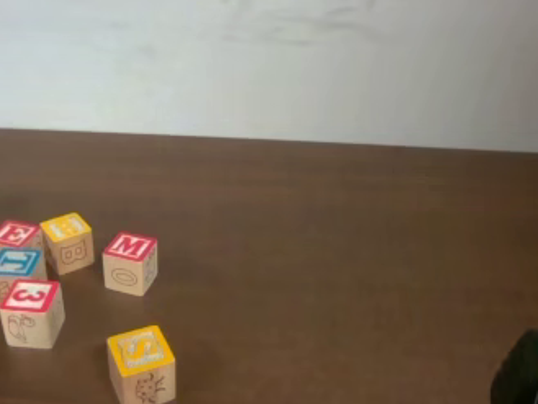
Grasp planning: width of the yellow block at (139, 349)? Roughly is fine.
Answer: 3 centimeters
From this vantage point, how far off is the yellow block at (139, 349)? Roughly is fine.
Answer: 29 centimeters
